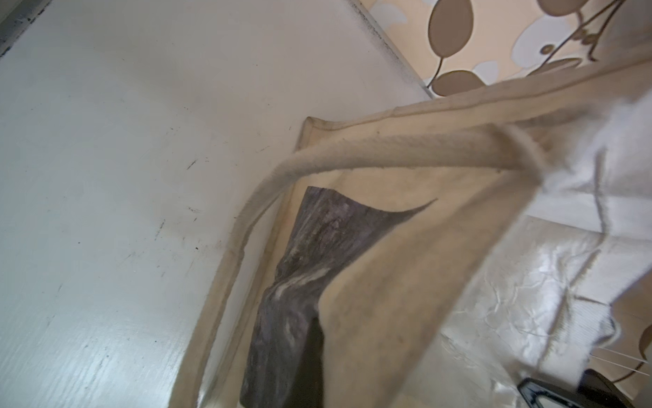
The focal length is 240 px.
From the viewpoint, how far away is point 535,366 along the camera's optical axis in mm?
215

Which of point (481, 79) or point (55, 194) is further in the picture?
point (481, 79)

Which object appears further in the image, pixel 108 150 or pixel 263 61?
pixel 263 61

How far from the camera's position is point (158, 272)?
0.764ft

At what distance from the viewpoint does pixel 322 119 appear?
34.1cm

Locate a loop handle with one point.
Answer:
(356,151)

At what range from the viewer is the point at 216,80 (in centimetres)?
26.6

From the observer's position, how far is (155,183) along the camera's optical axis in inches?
9.18

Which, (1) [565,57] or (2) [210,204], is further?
(1) [565,57]

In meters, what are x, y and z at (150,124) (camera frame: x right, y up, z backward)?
(-0.173, 0.073, -0.232)

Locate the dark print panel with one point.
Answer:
(302,282)

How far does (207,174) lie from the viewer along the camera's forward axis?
0.847 ft

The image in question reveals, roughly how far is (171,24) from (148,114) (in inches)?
3.72

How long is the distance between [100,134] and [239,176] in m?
0.12

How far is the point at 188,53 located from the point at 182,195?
14.4cm

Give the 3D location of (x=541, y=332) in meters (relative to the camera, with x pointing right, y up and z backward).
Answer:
(0.197, -0.109, -0.211)

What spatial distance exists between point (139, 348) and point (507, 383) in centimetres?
35.4

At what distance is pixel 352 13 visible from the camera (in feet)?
1.25

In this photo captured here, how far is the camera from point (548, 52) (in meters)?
0.37
